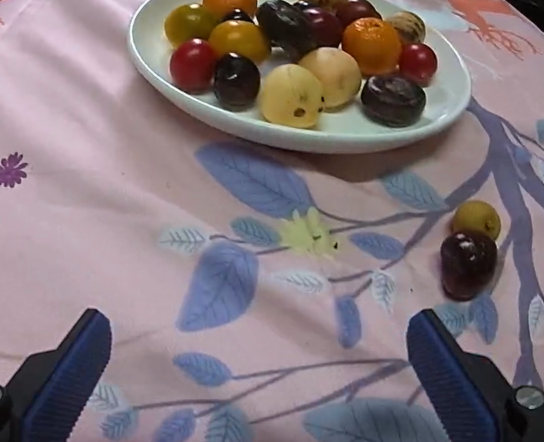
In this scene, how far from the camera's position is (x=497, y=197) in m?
0.238

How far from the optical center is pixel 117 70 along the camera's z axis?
0.896 feet

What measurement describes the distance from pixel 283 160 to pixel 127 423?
0.156 meters

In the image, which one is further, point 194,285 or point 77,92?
point 77,92

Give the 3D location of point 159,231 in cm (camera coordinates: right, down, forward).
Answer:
(-5.4, 0.5, 19.1)

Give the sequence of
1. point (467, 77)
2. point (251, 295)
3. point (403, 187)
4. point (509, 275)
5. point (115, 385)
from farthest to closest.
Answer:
point (467, 77), point (403, 187), point (509, 275), point (251, 295), point (115, 385)

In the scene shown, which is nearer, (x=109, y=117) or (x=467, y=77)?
(x=109, y=117)

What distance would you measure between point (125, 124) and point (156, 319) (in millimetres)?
134

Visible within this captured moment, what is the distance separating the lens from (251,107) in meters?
0.248

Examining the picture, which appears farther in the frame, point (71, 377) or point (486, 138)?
point (486, 138)

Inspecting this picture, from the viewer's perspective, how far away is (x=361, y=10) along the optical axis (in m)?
0.299

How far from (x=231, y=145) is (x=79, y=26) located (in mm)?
216

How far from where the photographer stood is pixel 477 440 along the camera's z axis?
71 millimetres

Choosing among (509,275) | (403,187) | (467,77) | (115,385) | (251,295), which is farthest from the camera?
(467,77)

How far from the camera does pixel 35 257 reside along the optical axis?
172mm

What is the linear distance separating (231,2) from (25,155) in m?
0.194

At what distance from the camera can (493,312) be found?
0.184 meters

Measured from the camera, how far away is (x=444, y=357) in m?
0.093

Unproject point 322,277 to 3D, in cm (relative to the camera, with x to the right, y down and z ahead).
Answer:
(2.3, 2.6, 18.5)

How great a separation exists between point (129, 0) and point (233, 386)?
375mm

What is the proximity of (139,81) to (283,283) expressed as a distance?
18.0cm

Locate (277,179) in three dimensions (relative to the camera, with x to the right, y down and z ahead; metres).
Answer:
(0.003, -0.022, 0.220)

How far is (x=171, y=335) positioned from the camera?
0.525ft
